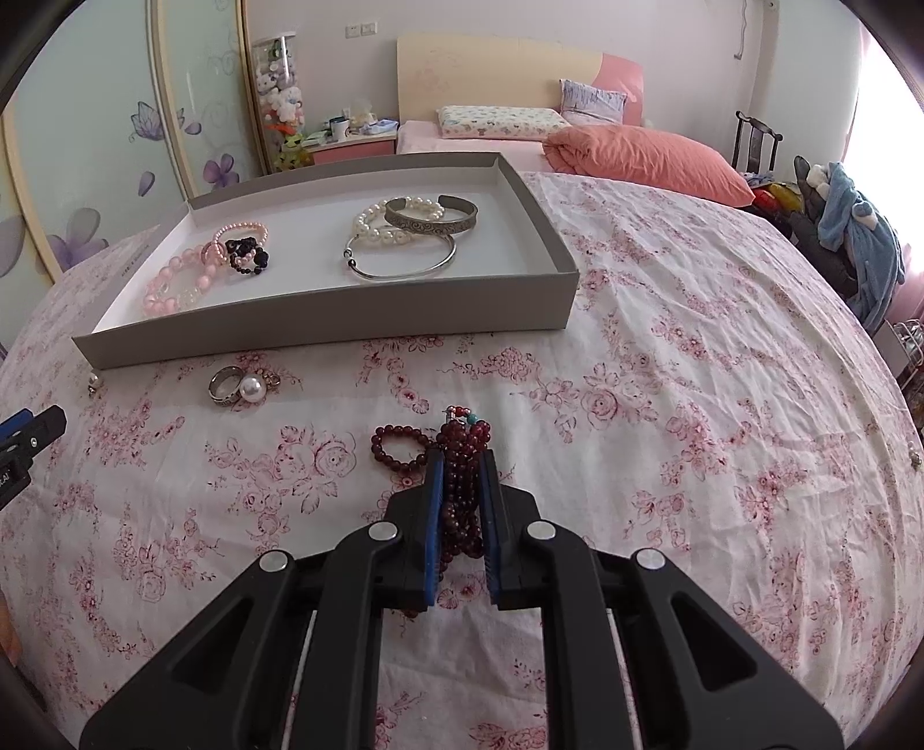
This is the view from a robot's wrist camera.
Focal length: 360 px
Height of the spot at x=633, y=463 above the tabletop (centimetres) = 0
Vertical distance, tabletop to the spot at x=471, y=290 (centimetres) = 3
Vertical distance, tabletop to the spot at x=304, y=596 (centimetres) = 5
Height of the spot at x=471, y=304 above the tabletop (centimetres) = 2
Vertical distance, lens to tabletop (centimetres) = 12
